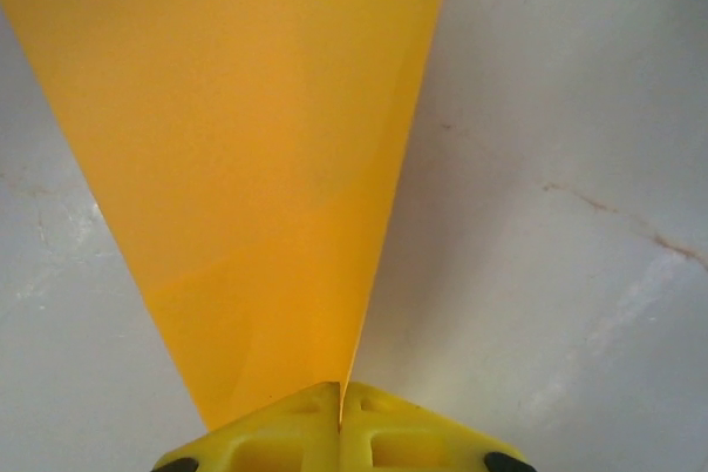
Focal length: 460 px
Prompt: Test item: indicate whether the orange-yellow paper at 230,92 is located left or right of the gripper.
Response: From what I can see, left.

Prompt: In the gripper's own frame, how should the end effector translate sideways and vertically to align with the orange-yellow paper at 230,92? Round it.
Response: Shift 3 centimetres to the left and 6 centimetres up.

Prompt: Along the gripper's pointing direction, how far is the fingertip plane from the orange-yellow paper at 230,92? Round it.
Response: 4 centimetres ahead.

